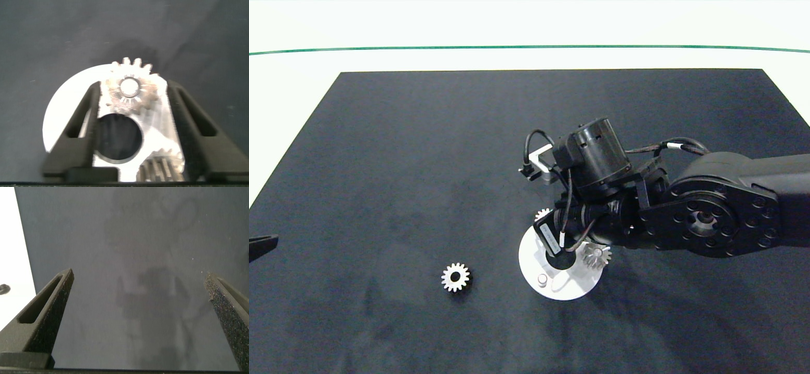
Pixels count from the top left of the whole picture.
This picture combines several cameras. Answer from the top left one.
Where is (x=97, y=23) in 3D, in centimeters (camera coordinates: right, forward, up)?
(-2.4, 14.6, 6.0)

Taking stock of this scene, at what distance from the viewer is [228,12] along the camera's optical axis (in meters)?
0.141

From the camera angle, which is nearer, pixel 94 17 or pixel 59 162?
pixel 59 162

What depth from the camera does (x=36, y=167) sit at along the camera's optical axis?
0.172m

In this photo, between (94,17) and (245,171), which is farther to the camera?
(94,17)

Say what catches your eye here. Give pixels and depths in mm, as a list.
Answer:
- silver planetary gear (130,93): 119 mm

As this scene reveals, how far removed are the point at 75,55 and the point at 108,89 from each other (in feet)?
0.178

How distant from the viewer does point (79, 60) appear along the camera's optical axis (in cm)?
15.1

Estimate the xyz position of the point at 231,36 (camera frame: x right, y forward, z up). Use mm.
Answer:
(89, 143, 48)

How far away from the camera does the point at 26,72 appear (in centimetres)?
15.5

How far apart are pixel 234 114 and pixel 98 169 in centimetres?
14.3

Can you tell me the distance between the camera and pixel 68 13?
0.476 feet

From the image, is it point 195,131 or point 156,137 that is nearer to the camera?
point 195,131

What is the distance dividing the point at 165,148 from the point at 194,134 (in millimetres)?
73

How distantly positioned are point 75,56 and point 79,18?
0.032m

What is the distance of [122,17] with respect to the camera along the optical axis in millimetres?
144

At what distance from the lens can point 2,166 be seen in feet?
0.569

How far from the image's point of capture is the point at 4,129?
0.545ft
